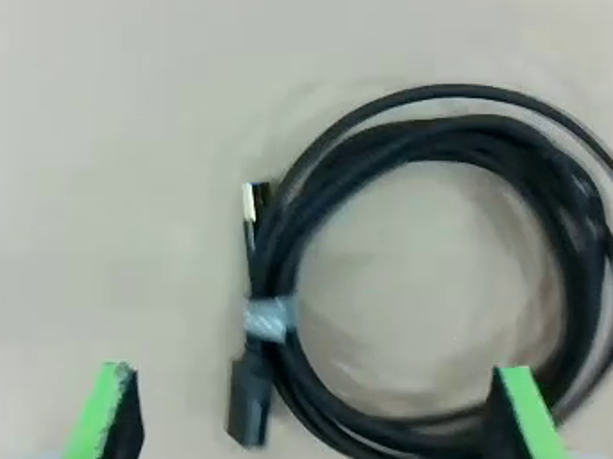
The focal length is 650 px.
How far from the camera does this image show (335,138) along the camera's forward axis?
214mm

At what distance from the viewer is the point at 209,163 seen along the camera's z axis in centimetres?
21.9

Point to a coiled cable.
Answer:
(438, 124)

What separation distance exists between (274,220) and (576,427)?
0.493 feet

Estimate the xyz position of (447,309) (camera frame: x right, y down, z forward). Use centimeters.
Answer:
(5.1, 2.9, 22.9)

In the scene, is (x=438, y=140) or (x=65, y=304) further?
(x=65, y=304)

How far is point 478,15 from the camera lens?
21.0cm

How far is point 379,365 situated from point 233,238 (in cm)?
7.1

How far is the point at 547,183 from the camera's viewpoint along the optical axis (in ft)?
0.687

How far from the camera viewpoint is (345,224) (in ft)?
0.732

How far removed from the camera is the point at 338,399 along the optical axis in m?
0.220

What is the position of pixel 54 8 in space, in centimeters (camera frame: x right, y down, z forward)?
(-9.0, -7.9, 20.8)

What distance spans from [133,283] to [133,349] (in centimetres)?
2.6

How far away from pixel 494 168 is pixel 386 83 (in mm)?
47

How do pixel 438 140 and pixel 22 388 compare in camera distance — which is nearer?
pixel 438 140

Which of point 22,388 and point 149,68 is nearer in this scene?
point 149,68

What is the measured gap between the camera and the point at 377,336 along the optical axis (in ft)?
0.756

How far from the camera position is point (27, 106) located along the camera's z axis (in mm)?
215
